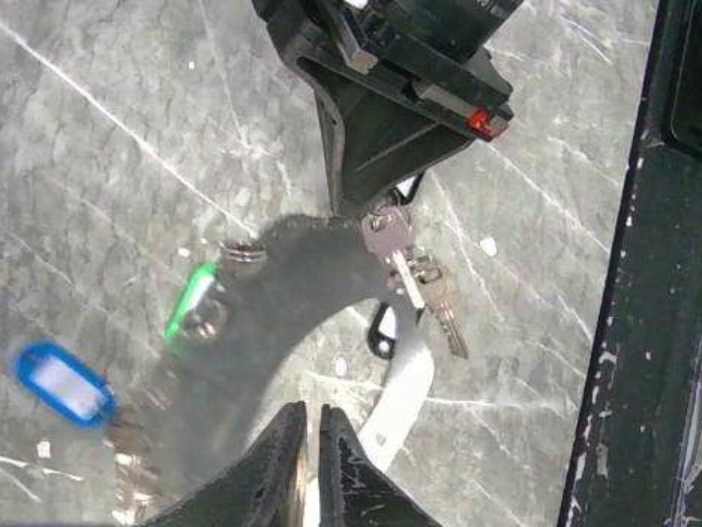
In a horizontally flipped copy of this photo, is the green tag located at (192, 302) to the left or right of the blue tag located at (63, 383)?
left
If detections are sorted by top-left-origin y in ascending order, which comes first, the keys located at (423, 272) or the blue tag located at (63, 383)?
the keys
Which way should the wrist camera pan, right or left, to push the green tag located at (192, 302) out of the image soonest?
right
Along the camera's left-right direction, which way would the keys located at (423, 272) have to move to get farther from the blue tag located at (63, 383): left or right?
right
